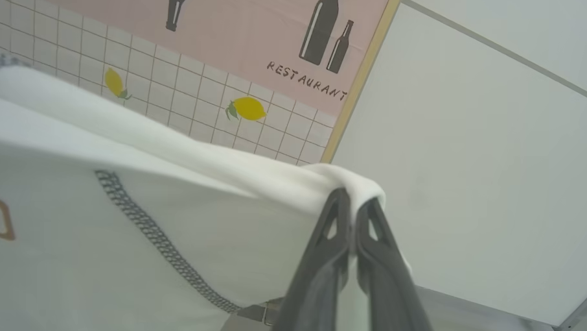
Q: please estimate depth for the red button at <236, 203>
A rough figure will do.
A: I can't find the red button in this picture.
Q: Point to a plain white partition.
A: <510, 163>
